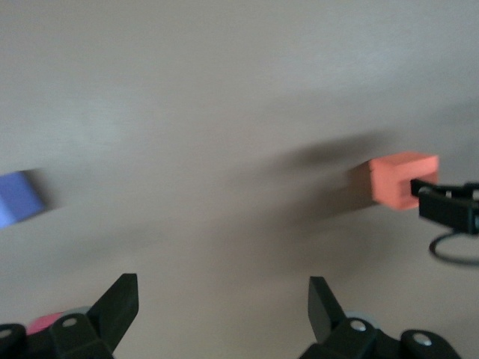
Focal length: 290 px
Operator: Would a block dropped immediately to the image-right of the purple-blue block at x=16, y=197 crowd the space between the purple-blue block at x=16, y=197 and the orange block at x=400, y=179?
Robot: yes
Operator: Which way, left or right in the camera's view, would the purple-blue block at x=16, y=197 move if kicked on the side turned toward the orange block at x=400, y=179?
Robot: left
